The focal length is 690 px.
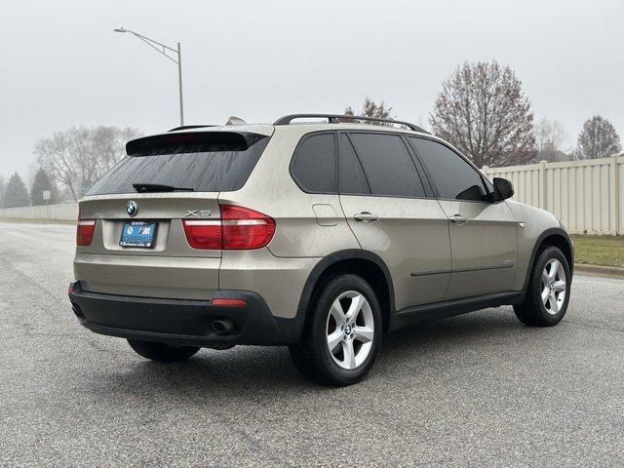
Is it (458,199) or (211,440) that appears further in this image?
(458,199)

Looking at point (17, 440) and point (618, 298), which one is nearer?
point (17, 440)

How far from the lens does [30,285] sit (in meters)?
10.8

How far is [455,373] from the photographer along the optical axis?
482 centimetres

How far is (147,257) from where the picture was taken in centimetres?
425

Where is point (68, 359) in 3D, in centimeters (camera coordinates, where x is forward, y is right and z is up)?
(555, -196, -101)

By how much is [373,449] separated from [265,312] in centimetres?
106

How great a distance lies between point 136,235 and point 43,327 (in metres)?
3.34

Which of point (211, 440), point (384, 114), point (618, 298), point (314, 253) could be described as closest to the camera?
point (211, 440)

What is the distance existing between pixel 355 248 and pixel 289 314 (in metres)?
0.68

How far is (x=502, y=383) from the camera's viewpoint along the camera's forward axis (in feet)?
14.9

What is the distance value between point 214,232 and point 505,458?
78.3 inches

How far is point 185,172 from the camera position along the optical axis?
433 cm

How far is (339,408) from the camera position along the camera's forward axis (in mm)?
4070

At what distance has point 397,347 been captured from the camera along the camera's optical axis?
18.7 feet

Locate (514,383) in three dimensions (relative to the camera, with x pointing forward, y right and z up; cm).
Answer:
(453, 133, -98)

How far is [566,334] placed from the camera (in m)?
6.13

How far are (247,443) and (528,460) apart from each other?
1.37 meters

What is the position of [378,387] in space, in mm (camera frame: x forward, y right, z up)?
(4512, 436, -1004)

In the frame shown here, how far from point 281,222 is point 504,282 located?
266 cm

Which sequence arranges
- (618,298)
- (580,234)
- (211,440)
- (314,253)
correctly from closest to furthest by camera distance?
(211,440), (314,253), (618,298), (580,234)

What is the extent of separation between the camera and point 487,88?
3700 cm
